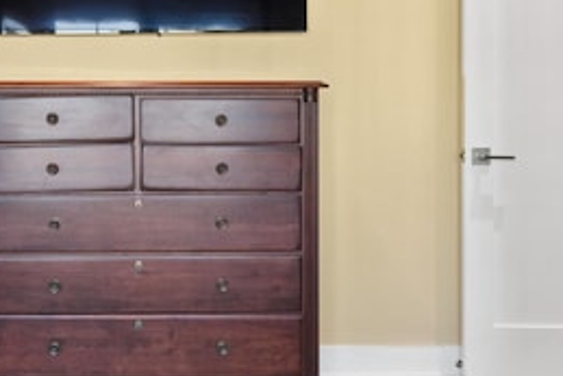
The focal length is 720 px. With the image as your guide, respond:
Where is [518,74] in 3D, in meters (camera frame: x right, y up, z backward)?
(0.92, 0.46, -3.10)

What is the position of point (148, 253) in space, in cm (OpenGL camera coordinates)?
(-46, -22, -248)

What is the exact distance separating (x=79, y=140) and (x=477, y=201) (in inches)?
64.0

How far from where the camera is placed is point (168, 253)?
250 cm

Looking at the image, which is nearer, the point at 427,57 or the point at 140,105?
the point at 140,105

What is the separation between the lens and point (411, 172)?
126 inches

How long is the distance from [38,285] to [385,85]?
5.38 ft

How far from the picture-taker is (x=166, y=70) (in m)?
2.92

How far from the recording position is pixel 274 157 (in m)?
2.54

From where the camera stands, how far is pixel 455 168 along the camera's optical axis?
3.22m

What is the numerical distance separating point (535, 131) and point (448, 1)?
63cm

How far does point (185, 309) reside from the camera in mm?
2519

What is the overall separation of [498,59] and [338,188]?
0.82 meters

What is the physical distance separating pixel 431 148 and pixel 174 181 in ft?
4.01

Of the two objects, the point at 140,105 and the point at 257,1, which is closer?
the point at 140,105

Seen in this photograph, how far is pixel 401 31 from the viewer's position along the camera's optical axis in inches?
123

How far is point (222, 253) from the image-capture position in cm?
253

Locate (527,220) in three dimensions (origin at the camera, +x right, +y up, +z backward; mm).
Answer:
(954, -116, -3162)

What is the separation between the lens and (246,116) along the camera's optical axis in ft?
8.22

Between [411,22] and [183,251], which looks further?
[411,22]

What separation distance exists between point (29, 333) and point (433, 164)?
178 centimetres
